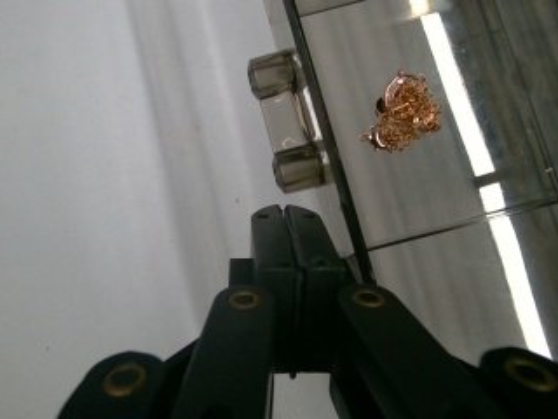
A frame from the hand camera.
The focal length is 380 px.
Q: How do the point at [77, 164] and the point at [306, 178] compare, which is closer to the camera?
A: The point at [306, 178].
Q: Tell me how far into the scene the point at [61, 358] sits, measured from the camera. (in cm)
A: 15.0 cm.
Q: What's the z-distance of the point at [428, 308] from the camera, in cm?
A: 17.2 cm.
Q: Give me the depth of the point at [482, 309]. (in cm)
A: 17.5 cm.
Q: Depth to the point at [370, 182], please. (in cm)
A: 17.6 cm.
